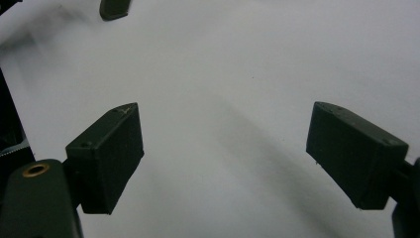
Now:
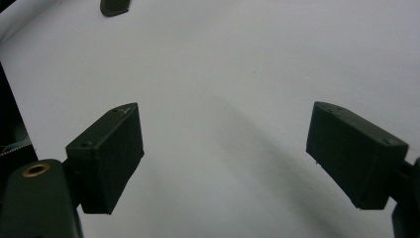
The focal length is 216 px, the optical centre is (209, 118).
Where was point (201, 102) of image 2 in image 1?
[201, 103]
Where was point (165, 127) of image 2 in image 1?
[165, 129]
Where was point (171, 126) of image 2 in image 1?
[171, 128]
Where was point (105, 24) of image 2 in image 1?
[104, 27]
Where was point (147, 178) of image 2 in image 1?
[147, 181]
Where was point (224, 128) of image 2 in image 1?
[225, 129]
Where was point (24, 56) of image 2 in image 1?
[23, 60]
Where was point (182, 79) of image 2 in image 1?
[182, 81]
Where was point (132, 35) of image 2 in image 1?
[131, 38]
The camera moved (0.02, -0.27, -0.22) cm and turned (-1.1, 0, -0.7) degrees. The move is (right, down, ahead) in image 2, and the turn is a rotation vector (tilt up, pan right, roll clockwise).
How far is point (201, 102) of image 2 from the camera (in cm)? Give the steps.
Match in image 1: (201, 103)
Lens distortion: small
Corrected for the turn = (201, 103) rotated by (1.1, 0, 0.7) degrees = (201, 99)
Disparity in y = 99 - 102 = -3 px, too small to triangulate
Depth by eye ~ 17.6 cm
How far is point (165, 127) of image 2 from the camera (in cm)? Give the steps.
Match in image 1: (165, 129)
Lens distortion: small
Corrected for the turn = (165, 129) rotated by (1.1, 0, 0.7) degrees = (165, 124)
Disparity in y = 124 - 127 = -3 px, too small to triangulate
Depth by eye ~ 17.6 cm
